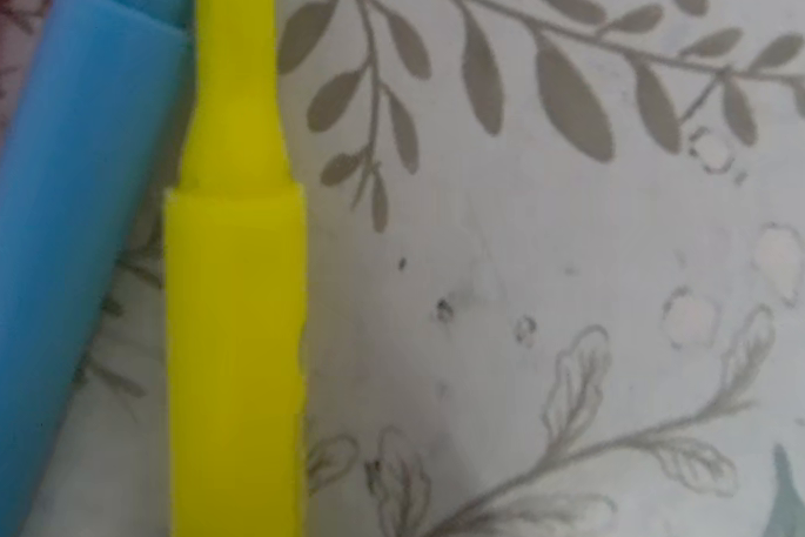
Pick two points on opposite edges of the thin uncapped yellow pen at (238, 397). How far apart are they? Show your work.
Actual size ≈ 1.4 cm
Opposite edges: (169, 397), (306, 397)
Size in pixels = 306 − 169 = 137 px
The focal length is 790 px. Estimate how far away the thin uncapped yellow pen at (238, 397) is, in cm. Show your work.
Distance from the camera = focal length × actual size ÷ size in pixels = 790 × 1.4 ÷ 137 = 8.1 cm
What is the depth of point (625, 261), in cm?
9.1
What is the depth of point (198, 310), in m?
0.077
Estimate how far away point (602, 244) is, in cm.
9.1
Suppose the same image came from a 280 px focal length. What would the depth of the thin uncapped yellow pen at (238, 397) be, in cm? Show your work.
Distance from the camera = focal length × actual size ÷ size in pixels = 280 × 1.4 ÷ 137 = 2.9 cm
